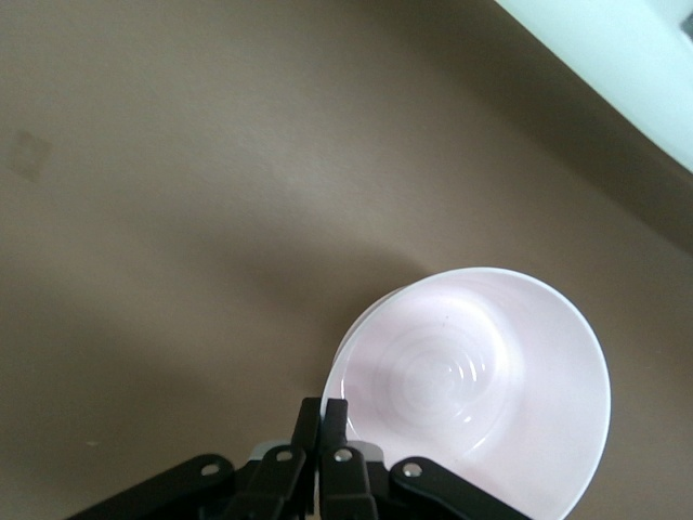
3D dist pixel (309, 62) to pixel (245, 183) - 95 mm
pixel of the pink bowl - (476, 390)
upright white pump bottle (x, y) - upright white pump bottle not visible
